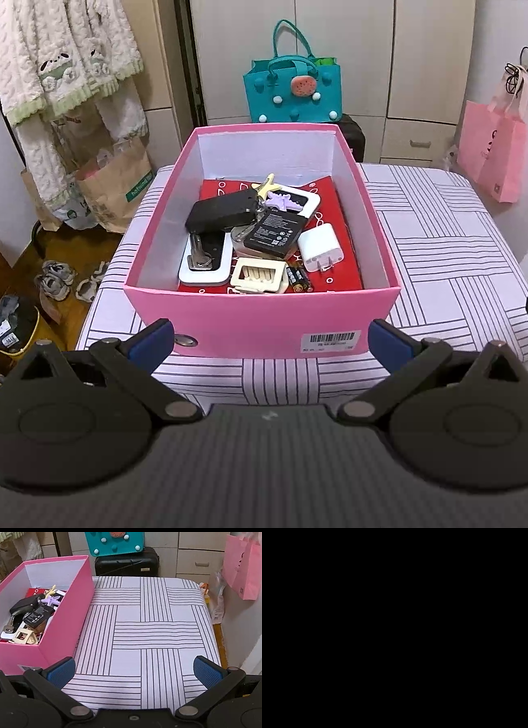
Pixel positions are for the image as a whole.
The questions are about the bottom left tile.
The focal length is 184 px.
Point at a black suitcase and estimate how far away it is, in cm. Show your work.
Location: (127, 562)
Opposite edges: (95, 561), (159, 561)
Span in the image = 159 − 95 = 64 px
Physical span ≈ 36.1 cm
Depth = focal length × physical span / span in the image = 184 × 36.1 / 64 = 103.8 cm
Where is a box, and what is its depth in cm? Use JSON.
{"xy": [63, 613], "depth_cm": 29.6}
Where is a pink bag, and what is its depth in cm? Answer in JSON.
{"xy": [243, 567], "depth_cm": 73.3}
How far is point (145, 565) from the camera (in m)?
0.98
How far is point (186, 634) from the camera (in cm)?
38.0
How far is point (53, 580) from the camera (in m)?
0.48
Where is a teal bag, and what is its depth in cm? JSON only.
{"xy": [116, 536], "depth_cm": 89.8}
